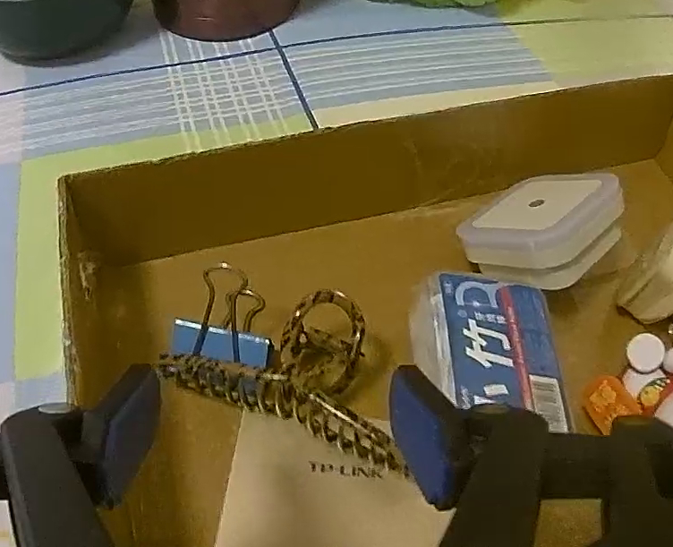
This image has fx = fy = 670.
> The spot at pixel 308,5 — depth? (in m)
0.471m
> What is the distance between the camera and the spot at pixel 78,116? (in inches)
15.1in
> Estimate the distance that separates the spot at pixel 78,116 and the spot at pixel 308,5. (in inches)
7.7in
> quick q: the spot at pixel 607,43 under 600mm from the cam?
yes
